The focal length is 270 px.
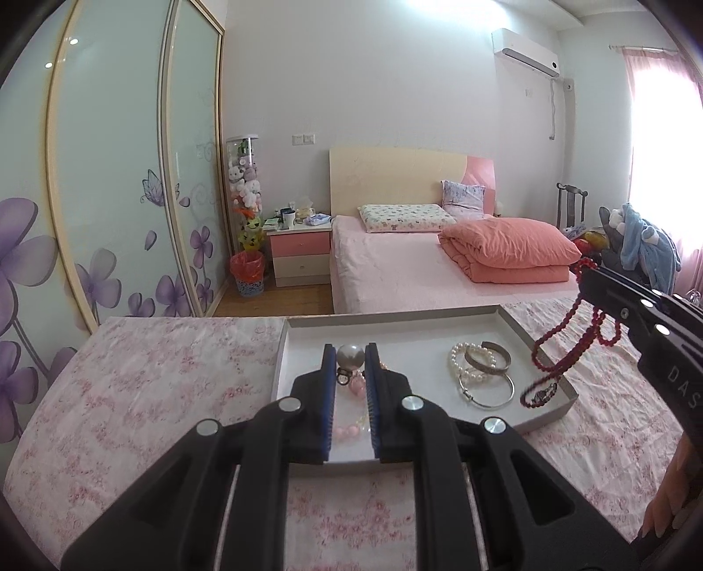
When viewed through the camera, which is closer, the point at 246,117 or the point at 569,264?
the point at 569,264

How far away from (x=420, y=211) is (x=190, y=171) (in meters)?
1.600

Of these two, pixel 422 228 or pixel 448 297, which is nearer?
pixel 448 297

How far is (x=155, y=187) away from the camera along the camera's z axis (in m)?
1.023

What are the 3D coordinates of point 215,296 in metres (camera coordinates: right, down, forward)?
(-0.973, 0.070, 1.771)

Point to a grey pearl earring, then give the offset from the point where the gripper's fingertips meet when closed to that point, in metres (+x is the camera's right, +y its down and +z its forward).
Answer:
[350, 356], offset (0.000, -0.003, -0.010)

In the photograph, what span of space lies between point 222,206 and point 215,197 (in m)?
0.136

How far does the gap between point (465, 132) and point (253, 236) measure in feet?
6.544

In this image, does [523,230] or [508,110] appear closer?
[523,230]

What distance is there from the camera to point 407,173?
2.006 meters

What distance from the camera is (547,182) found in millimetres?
2199

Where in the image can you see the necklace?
(567,347)

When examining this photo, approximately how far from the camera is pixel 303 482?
18.5cm

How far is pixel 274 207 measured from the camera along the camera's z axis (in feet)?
6.819

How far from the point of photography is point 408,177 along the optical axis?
79.46 inches

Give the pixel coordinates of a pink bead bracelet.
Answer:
(352,428)

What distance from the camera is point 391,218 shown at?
5.788 feet

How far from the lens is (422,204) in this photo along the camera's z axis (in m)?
2.041

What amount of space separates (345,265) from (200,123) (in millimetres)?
1420

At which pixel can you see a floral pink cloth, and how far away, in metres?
(145, 378), 0.273 metres

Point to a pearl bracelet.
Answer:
[462,355]

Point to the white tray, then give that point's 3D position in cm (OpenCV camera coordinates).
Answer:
(444, 317), at (13.7, 4.5, 37.5)

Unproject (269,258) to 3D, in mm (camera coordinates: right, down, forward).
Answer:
(-629, -226, 2045)
